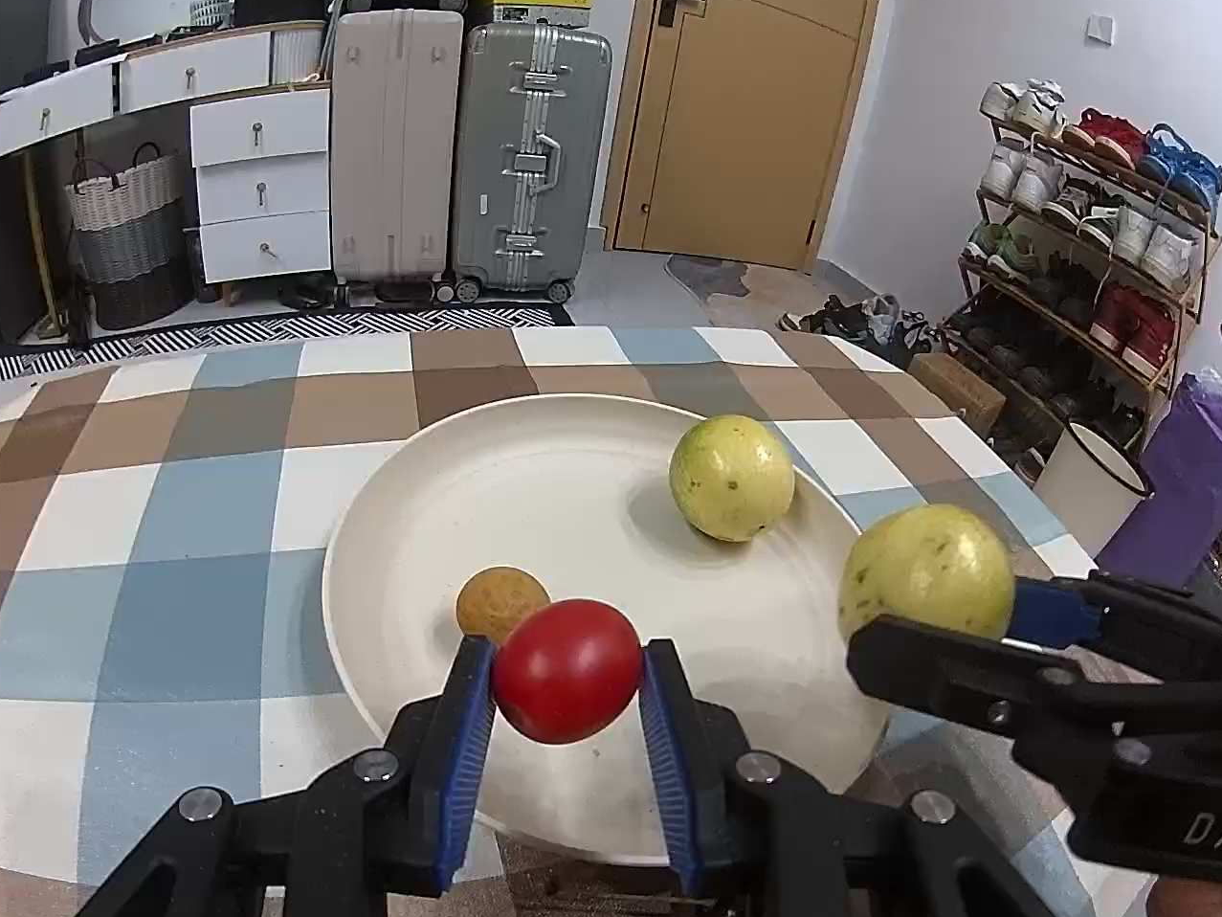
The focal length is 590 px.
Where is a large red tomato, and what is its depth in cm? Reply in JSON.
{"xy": [569, 668], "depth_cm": 11.2}
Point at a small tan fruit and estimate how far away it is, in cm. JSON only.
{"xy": [495, 598], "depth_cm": 19.8}
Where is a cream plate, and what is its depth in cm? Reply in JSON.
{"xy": [553, 486], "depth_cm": 28.3}
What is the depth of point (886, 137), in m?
2.115
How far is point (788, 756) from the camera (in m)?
0.189
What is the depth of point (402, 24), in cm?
97.9
